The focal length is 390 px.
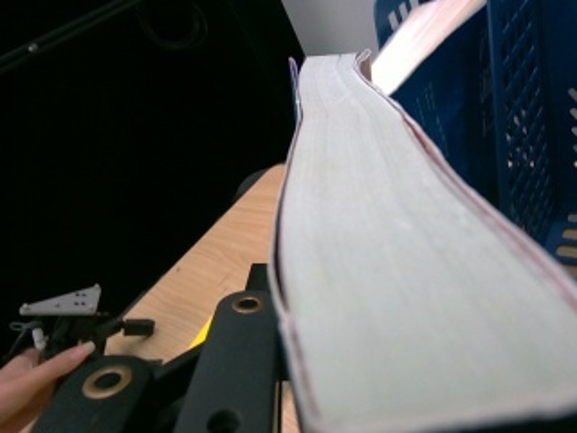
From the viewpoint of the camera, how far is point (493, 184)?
12.64 inches

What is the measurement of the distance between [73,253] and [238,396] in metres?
1.50

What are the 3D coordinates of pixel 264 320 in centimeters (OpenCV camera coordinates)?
(-0.4, 1.9, 7.3)

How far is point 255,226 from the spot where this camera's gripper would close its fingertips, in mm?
564

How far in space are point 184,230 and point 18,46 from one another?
2.839 feet

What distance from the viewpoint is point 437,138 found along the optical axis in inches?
9.70

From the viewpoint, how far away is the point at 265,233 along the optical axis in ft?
2.09

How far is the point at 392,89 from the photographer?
0.21 metres

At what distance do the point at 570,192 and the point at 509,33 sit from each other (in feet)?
0.66

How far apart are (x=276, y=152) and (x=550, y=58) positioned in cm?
163.5

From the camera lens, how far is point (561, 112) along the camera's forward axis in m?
0.33

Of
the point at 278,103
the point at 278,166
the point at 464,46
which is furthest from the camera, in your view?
the point at 278,103

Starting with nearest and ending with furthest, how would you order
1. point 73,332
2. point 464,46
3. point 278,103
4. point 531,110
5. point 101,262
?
point 464,46 → point 531,110 → point 73,332 → point 101,262 → point 278,103

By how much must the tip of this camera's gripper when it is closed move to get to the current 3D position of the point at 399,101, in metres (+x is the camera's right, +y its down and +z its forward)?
(0.045, -0.069, 0.097)

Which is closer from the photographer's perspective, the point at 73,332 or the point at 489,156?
the point at 489,156

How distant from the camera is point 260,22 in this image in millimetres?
1531

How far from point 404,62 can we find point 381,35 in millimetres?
83

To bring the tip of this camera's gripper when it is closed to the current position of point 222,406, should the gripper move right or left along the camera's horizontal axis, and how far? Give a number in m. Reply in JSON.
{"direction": "left", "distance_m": 0.024}

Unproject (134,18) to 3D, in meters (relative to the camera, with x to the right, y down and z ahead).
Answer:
(-0.546, -0.704, 1.415)

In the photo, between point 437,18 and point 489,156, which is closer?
point 437,18

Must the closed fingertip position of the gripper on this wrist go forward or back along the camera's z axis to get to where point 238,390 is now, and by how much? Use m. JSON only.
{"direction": "back", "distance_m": 0.055}

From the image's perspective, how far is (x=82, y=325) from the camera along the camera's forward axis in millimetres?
501

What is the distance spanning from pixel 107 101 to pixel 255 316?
150.5 cm

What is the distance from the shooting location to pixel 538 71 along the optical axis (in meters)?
0.30

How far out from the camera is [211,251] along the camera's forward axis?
67.4 centimetres

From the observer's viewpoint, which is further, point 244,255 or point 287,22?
point 287,22

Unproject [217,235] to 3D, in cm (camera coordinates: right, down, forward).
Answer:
(-12.5, 3.4, 70.6)
